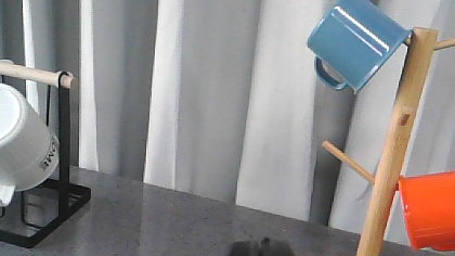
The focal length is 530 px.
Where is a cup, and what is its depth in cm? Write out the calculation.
Pixel: (442, 202)
Endpoints: (437, 174), (448, 250)
Apparent span = sqrt((448 - 437)^2 + (250 - 174)^2) = 77 px
Physical span ≈ 7.2 cm
Distance = focal length * physical span / apparent span = 530 * 7.2 / 77 = 49.6 cm
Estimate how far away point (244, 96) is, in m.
0.715
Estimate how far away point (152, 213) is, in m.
0.683
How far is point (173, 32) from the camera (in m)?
0.667
